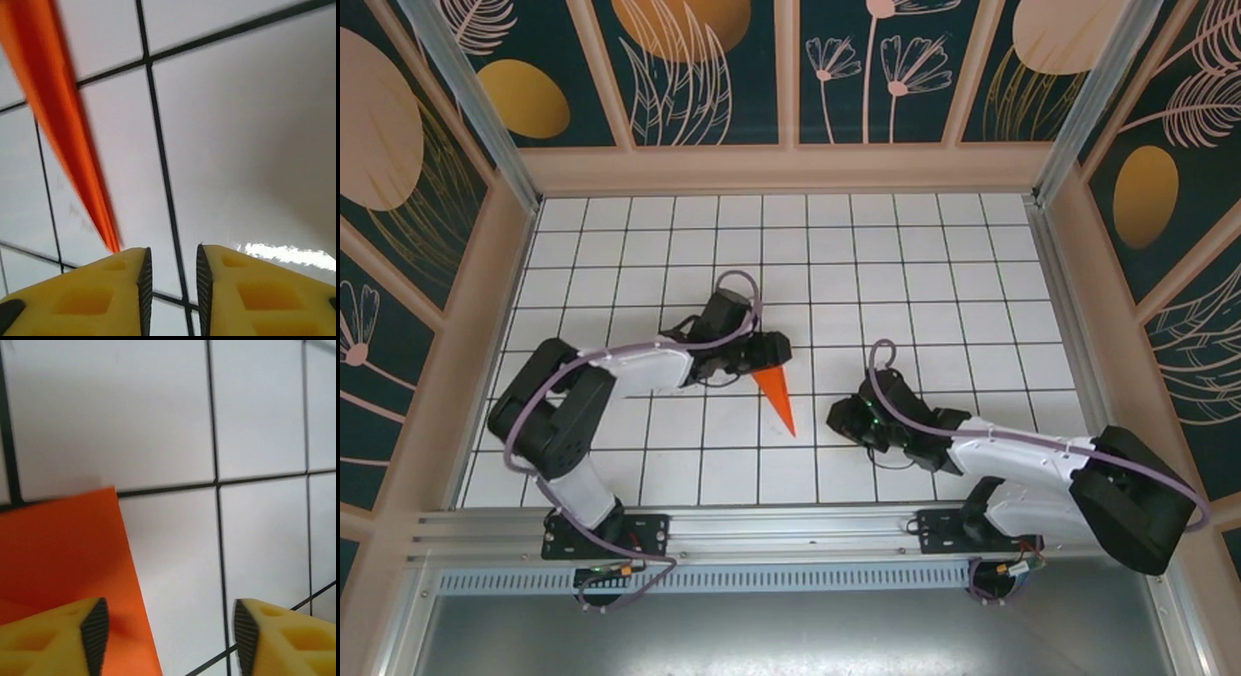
Looking down the gripper's axis, how far ahead of the tips is the plane @ (55, 109)? A rough figure will do. Along where the gripper points, the separation between its tips and the plane @ (55, 109) is 10 centimeters.
For alignment with the plane @ (55, 109), how should the TCP move sideways and vertically in the tool frame? A rough figure will do. The in-plane displacement between the gripper axis and the plane @ (55, 109) amounts to 6 centimeters left and 0 centimeters up.
